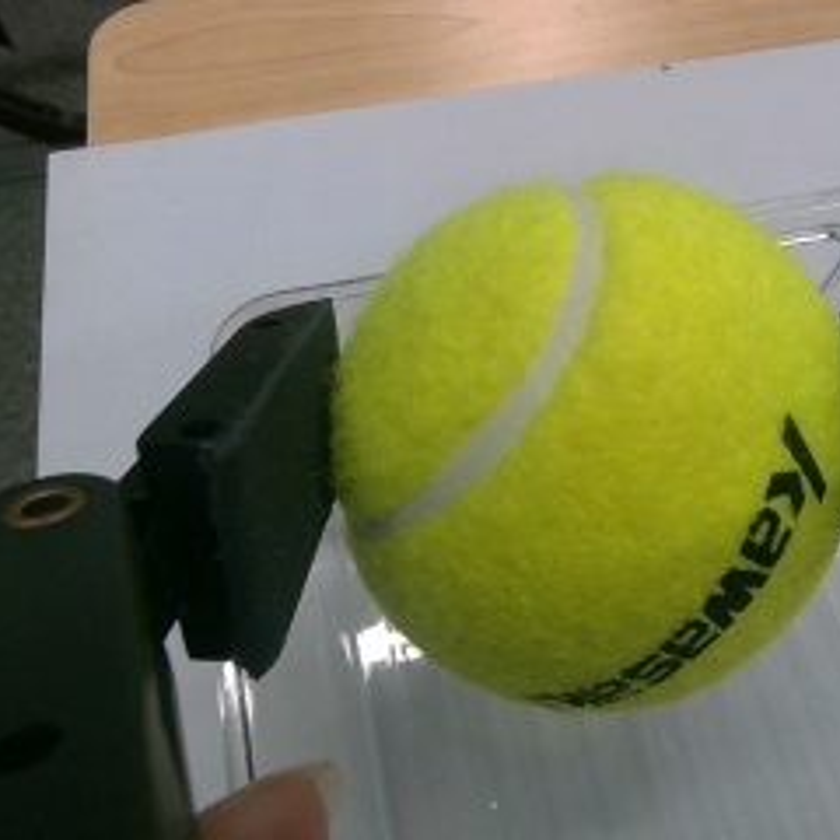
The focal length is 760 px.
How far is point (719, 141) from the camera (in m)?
0.245
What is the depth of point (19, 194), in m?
1.095
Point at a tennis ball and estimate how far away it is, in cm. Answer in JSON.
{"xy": [596, 397], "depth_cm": 7.7}
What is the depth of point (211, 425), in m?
0.078
